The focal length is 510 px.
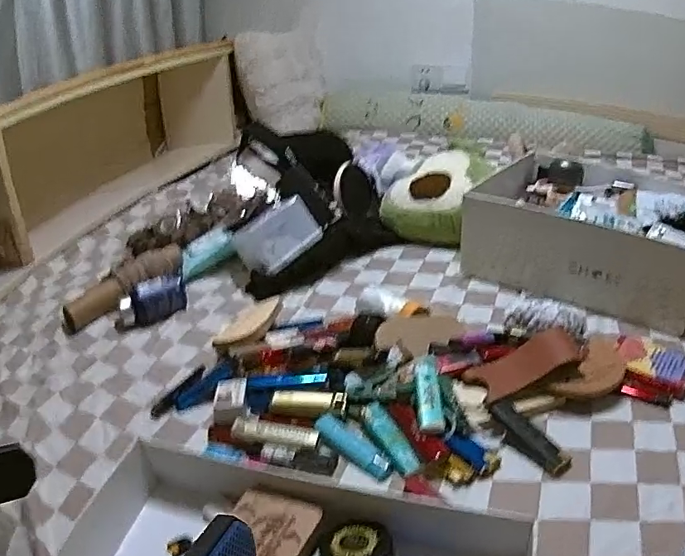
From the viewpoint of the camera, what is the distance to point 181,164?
3.940ft

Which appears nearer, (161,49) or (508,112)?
(508,112)

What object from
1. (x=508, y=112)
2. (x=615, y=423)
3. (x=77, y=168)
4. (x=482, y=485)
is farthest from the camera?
(x=508, y=112)

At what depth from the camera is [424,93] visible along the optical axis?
4.558 feet

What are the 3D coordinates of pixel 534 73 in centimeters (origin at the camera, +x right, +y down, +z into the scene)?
(48.7, -58.6, 126.6)

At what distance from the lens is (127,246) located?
788mm

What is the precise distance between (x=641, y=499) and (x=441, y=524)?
16.2 cm

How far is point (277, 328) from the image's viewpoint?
577 millimetres

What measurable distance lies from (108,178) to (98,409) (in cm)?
91.6

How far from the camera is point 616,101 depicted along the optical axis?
3.942 feet

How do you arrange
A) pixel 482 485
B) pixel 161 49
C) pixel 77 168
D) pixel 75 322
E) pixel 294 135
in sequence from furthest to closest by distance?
pixel 161 49 > pixel 77 168 > pixel 294 135 > pixel 75 322 > pixel 482 485

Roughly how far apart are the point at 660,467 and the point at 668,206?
0.38m

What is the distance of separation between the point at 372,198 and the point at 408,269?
0.17 m

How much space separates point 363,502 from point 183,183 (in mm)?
959

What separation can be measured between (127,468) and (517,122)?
121.1 centimetres

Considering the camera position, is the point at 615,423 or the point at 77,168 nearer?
the point at 615,423

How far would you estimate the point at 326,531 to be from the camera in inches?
12.12

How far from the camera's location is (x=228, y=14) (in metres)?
1.52

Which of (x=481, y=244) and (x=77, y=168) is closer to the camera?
(x=481, y=244)

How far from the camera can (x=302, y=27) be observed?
146.0cm

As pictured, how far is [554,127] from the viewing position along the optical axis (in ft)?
3.96

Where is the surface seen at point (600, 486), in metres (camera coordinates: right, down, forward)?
(0.191, 0.156, 0.327)

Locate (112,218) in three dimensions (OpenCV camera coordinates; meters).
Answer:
(-0.473, -0.135, 0.967)
